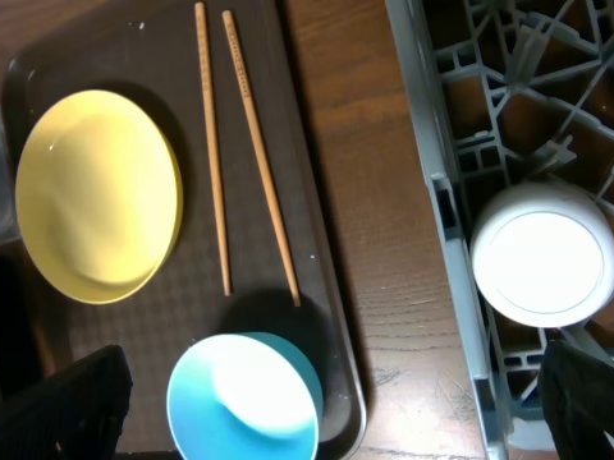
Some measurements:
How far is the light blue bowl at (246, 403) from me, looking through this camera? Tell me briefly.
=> About 339 mm.
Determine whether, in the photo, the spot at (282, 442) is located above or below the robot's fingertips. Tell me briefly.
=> In the photo, the spot at (282, 442) is below the robot's fingertips.
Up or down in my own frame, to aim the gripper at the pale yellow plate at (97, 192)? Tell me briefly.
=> Go down.
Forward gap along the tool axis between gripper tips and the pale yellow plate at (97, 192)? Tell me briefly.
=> I'd say 281 mm.
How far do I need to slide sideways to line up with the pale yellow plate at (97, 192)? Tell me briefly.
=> 209 mm to the left.
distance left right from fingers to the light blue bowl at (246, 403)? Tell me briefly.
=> 67 mm to the left, more or less.
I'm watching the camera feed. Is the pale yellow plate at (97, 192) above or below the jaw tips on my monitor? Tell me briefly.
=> The pale yellow plate at (97, 192) appears above the jaw tips in the shot.
